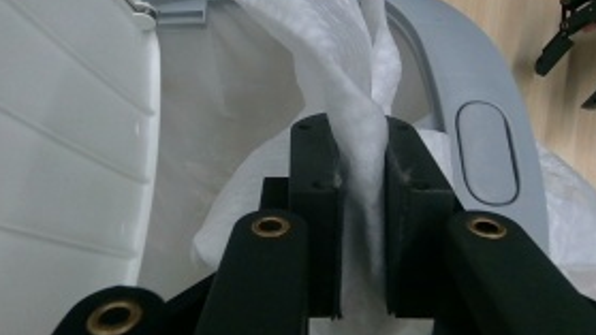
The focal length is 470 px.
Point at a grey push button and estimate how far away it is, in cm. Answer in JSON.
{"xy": [485, 141], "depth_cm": 17.6}
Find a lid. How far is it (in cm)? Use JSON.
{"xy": [7, 54], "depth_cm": 14.1}
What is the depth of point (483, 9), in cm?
49.3
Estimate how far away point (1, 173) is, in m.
0.134
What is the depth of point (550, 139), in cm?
43.3
